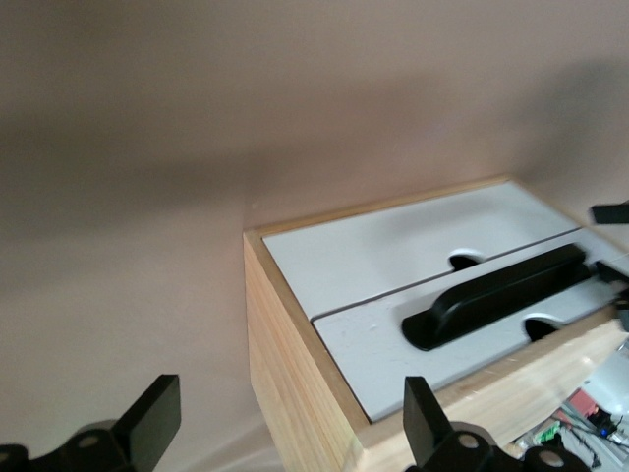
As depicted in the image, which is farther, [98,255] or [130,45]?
[98,255]

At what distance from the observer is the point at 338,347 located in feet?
0.85

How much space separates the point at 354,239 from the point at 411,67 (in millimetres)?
158

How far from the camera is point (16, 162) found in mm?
233

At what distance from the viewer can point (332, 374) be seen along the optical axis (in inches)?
9.60

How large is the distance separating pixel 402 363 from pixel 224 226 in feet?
0.61

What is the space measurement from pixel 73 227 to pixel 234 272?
146 millimetres

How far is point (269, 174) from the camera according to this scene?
32.6cm

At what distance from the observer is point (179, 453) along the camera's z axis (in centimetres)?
53.5

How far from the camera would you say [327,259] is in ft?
1.09

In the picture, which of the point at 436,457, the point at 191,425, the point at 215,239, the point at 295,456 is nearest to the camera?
the point at 436,457

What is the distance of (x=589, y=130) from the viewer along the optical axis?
52.3 centimetres

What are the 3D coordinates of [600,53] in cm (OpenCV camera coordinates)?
(32.4, -21.4, 43.3)

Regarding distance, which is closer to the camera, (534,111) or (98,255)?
(98,255)

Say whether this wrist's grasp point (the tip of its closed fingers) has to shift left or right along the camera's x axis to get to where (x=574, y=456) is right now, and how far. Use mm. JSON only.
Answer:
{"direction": "right", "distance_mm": 75}

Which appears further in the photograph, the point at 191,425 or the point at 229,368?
the point at 191,425

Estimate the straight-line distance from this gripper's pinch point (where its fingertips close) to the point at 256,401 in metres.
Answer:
0.43

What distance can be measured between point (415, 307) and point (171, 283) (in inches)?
8.50

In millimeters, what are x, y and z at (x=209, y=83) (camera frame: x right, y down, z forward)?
(-73, -107, 258)

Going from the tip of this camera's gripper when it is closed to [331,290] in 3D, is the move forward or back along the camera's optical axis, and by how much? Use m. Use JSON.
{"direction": "forward", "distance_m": 0.138}

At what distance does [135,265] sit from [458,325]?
260 mm

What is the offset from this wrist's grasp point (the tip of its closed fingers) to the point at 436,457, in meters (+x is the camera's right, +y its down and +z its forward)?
(0.041, -0.007, -0.068)

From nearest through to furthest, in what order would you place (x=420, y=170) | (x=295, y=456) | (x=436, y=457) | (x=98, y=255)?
(x=436, y=457) < (x=98, y=255) < (x=295, y=456) < (x=420, y=170)

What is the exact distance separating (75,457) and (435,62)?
0.36 m

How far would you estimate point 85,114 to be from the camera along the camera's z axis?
0.23m

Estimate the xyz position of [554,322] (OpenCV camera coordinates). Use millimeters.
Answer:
(187, 64, 298)

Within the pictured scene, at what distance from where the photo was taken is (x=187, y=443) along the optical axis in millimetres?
528
